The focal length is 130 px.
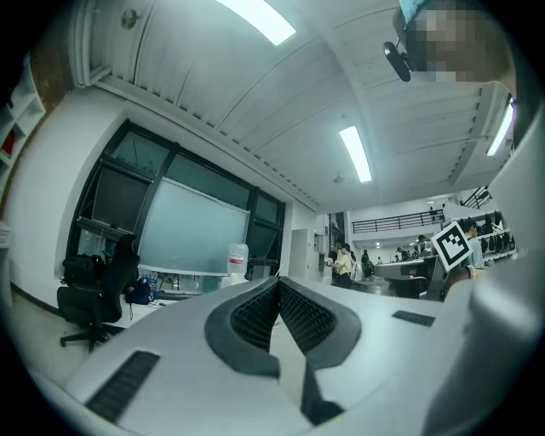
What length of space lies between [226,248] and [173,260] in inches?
33.05

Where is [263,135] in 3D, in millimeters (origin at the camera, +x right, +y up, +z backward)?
(-151, 1198, -1725)

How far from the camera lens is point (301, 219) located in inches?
125.85

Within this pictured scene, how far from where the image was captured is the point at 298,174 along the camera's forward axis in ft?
8.29

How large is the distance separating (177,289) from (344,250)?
3.13 m

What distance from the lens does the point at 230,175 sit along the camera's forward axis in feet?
7.37

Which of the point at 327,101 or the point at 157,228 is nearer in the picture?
the point at 327,101

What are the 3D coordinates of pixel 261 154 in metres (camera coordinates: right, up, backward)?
(-0.207, 1.082, -2.116)

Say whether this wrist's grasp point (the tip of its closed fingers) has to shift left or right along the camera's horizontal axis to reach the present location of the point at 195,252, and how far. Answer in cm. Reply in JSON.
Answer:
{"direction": "left", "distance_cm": 115.6}

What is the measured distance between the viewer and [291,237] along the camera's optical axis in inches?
109.90

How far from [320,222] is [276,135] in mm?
3208

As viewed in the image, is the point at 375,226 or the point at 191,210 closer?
the point at 191,210

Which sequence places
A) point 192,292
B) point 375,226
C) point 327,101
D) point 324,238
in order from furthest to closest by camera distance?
point 375,226
point 324,238
point 192,292
point 327,101

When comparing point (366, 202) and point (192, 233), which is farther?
point (366, 202)

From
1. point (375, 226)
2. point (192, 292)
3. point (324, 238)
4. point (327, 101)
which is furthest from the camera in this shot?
point (375, 226)

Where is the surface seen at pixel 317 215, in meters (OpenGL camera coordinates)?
(1.341, 0.043, -3.853)

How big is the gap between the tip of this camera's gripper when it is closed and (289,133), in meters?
1.97

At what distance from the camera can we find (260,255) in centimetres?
277.6

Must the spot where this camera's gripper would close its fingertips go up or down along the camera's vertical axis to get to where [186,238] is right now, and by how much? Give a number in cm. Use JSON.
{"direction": "down", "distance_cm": 25.5}

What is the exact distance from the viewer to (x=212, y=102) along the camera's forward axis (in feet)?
4.00

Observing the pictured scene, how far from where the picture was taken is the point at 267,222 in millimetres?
2718

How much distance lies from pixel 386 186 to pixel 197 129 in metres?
3.70

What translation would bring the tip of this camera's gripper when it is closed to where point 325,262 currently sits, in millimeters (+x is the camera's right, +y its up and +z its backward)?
(1270, -1088, -2829)

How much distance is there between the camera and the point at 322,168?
2.24m

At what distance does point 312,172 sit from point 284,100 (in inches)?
57.74

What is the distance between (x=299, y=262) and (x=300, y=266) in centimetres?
8.7

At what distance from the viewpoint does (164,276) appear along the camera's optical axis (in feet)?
4.50
